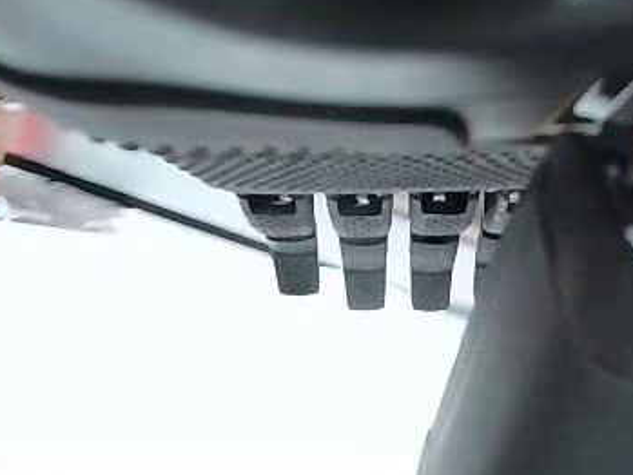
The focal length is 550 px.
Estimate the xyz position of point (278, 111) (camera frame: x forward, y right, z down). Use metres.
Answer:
(0.062, -0.004, -0.013)

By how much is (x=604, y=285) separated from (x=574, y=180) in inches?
0.52

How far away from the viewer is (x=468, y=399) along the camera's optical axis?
0.067 meters

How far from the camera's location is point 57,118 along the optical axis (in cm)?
6.7

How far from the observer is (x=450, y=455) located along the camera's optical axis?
0.231 feet

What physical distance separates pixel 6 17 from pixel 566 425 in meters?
0.066

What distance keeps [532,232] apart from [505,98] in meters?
0.016

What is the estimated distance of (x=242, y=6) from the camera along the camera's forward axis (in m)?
0.051

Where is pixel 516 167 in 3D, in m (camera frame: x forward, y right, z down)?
(0.075, 0.027, -0.009)

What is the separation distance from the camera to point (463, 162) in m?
0.075

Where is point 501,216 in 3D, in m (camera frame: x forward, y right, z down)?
(0.119, 0.040, -0.005)

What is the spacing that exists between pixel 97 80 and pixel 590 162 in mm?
51

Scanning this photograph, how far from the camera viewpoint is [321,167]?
8.1cm

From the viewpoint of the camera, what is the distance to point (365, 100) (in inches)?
2.29

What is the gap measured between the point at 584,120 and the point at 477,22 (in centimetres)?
2.0

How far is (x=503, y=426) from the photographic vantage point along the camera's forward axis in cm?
6.0

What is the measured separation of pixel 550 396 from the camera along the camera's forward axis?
0.055 meters

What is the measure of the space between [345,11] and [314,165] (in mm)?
31
